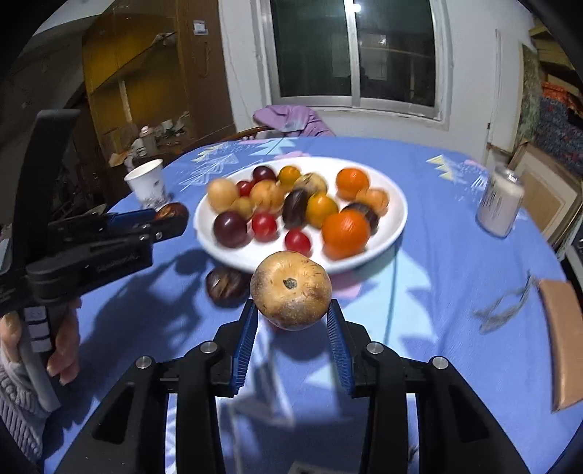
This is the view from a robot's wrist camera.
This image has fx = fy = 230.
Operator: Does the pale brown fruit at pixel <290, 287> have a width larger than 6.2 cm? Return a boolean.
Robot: false
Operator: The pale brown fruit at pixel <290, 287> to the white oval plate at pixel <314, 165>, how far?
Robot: 28.7 cm
